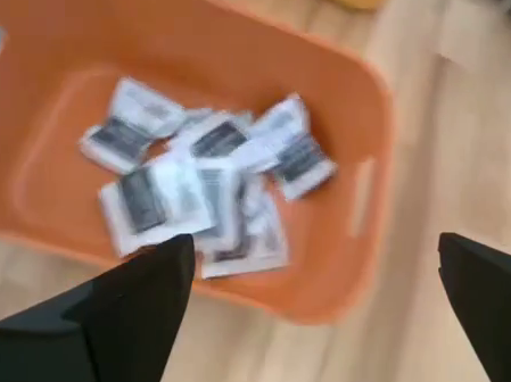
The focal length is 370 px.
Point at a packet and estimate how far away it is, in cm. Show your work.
Location: (153, 201)
Edges: (106, 218), (202, 187)
Size in pixels = √((202 − 106)² + (218 − 187)²) = 101 px
Physical size ≈ 5.5 cm
Distance from the camera = focal length × physical size ÷ size in pixels = 370 × 5.5 ÷ 101 = 20.1 cm
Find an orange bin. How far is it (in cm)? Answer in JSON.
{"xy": [11, 183], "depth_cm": 19.8}
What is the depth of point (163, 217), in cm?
20.6
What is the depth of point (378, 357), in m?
0.233
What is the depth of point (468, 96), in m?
0.325
